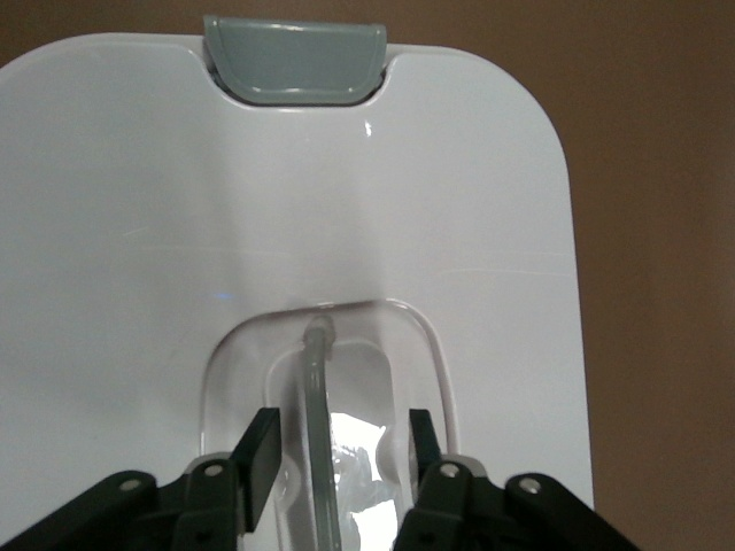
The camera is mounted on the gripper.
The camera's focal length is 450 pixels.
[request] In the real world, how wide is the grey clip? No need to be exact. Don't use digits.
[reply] One inch
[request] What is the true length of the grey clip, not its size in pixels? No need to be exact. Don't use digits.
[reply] Two inches
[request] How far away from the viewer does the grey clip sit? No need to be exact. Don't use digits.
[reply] Six inches
